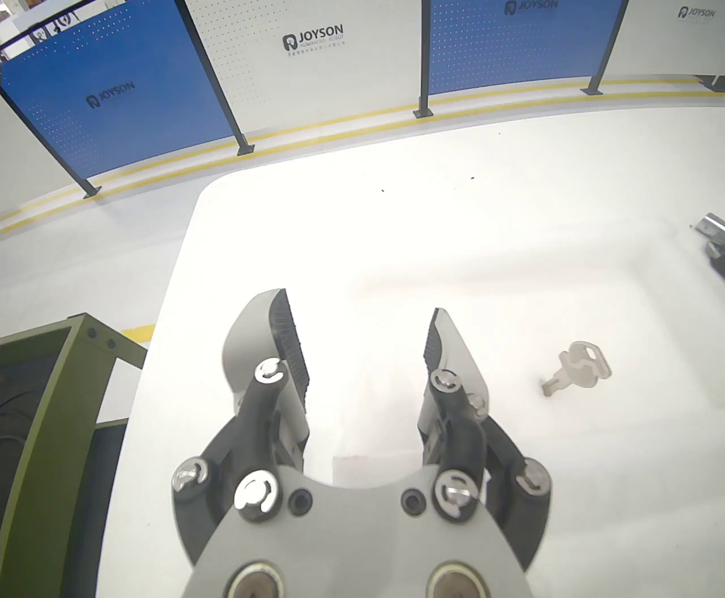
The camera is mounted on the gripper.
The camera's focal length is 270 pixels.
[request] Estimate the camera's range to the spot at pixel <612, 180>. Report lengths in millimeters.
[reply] 273 millimeters
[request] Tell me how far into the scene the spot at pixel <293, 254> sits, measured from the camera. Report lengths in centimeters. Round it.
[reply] 26 centimeters
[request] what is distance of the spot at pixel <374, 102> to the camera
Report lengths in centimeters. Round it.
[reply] 209 centimeters
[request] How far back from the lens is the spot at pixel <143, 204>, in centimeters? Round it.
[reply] 213 centimeters
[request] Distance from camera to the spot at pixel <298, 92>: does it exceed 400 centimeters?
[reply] no
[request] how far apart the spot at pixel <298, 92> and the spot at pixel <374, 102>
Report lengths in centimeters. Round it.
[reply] 59 centimeters
